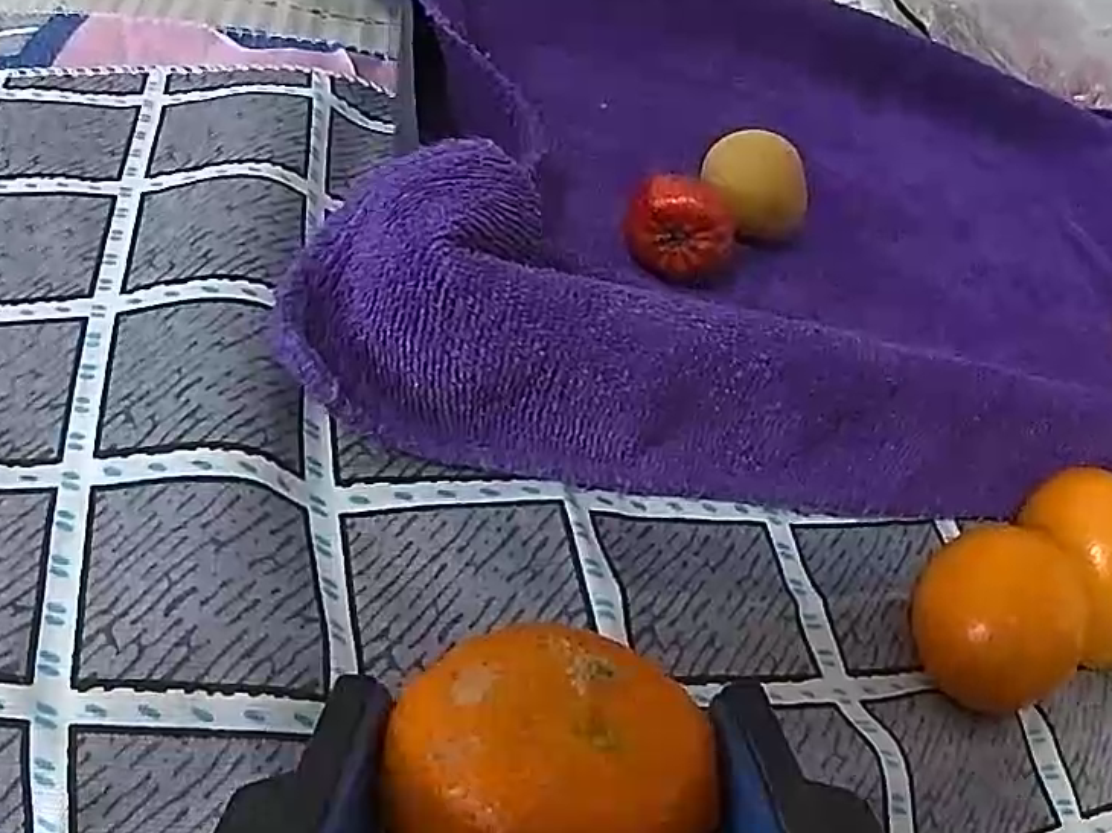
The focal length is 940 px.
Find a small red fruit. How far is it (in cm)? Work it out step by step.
Position in the image: (680, 224)
Edges: (626, 215), (735, 242)
Size in the image = sqrt((735 - 626)^2 + (242 - 215)^2) = 112 px
True size: about 2.4 cm
Depth = focal length * true size / size in the image = 940 * 2.4 / 112 = 20.1 cm
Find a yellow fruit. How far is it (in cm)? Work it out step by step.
Position in the image: (756, 163)
Edges: (729, 133), (794, 230)
Size in the image = sqrt((794 - 729)^2 + (230 - 133)^2) = 117 px
True size: about 2.8 cm
Depth = focal length * true size / size in the image = 940 * 2.8 / 117 = 22.5 cm
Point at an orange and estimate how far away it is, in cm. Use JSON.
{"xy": [544, 760], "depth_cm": 9.5}
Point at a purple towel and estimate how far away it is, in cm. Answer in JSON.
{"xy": [925, 355], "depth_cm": 15.8}
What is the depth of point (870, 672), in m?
0.154
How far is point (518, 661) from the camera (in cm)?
10.5
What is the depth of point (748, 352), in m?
0.147
